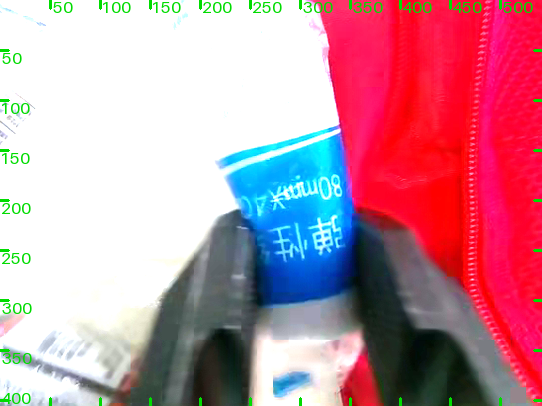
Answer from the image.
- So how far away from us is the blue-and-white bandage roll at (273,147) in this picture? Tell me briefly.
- Close to 74 mm.
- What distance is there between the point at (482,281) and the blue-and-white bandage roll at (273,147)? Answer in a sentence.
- They're about 57 mm apart.
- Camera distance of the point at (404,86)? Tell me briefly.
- About 99 mm from the camera.
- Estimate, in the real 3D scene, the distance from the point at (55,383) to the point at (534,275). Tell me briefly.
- Around 111 mm, point to point.
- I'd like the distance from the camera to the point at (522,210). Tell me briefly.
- Maybe 91 mm.
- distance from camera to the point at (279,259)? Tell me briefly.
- Around 77 mm.
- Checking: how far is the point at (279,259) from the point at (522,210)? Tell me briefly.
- 59 mm or so.
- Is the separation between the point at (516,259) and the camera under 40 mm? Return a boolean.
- False
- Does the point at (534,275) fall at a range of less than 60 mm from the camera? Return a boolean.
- False
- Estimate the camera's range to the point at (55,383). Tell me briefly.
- Looks like 82 mm.
